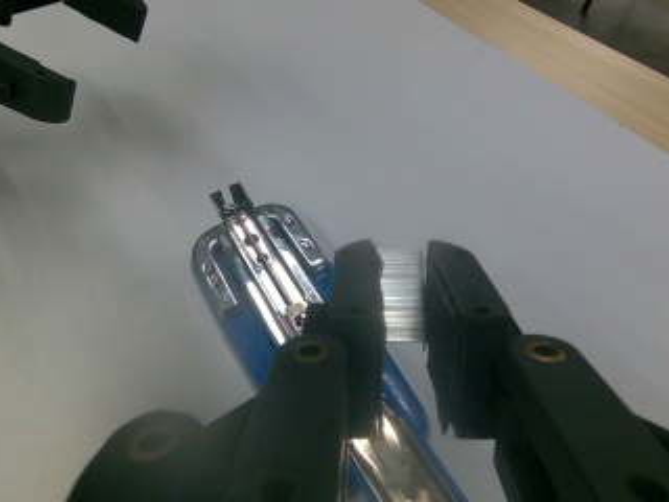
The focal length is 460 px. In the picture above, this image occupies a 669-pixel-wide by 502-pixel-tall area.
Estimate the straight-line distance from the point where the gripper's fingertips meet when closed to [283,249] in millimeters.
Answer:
101

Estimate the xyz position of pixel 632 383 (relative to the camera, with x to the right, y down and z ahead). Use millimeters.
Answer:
(122, 54, 178)

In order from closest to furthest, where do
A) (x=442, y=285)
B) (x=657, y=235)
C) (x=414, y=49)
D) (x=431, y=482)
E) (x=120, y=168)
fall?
(x=442, y=285) < (x=431, y=482) < (x=657, y=235) < (x=120, y=168) < (x=414, y=49)

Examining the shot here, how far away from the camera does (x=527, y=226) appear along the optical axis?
0.228 m

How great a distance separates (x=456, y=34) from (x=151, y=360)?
0.303 metres

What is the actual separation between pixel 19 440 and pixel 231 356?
86mm

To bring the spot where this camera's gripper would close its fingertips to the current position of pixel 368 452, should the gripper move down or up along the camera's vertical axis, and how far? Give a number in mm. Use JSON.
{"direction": "down", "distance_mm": 57}

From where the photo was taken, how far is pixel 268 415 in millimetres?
58

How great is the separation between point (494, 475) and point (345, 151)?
0.185 metres

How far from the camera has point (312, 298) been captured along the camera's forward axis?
0.619ft

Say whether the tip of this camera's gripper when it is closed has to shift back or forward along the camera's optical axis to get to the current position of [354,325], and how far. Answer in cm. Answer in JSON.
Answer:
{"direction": "back", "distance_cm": 3.6}

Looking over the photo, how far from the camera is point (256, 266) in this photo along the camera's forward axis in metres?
0.198

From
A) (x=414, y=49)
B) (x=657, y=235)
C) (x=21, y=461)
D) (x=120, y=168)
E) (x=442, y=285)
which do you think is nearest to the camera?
(x=442, y=285)

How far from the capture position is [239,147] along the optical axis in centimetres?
27.9

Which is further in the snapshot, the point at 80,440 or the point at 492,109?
the point at 492,109

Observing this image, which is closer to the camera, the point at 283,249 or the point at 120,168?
the point at 283,249

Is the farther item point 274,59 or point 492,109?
point 274,59

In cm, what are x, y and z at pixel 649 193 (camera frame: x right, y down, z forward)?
(16.9, -3.1, 23.4)

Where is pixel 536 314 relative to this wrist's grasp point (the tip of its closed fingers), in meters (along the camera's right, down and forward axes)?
(0.076, 0.022, 0.088)

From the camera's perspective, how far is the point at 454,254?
9.5 centimetres

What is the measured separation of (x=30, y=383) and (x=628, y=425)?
0.737 feet

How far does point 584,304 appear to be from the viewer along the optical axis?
200 mm

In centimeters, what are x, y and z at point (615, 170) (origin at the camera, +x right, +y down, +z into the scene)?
(15.7, -4.5, 24.5)

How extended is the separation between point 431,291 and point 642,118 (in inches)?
11.88

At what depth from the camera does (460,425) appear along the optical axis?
0.252 ft

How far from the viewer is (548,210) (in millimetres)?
233

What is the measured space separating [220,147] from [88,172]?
3.07 inches
